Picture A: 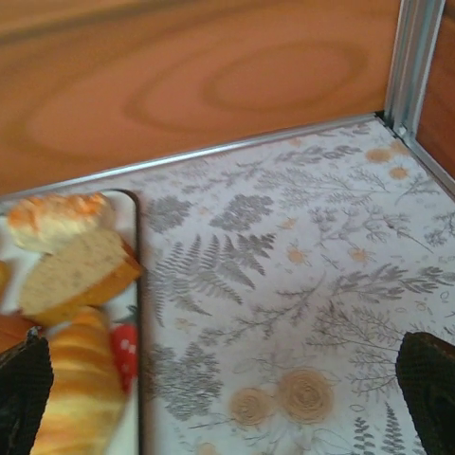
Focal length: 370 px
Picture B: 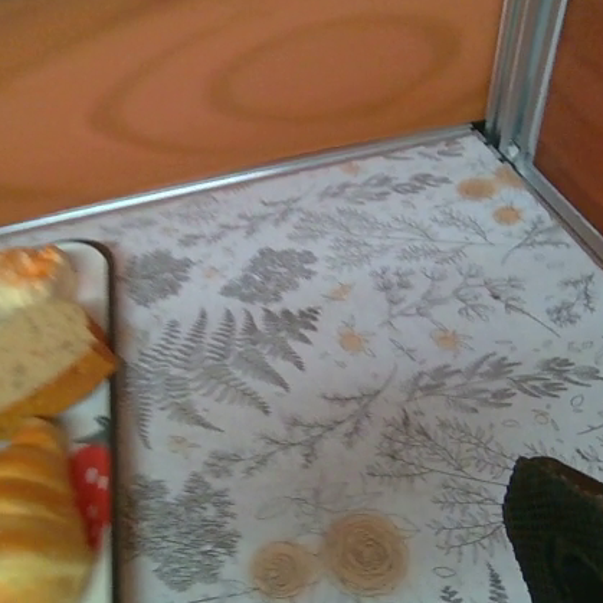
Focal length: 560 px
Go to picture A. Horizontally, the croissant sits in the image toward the left.
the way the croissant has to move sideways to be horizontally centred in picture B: right.
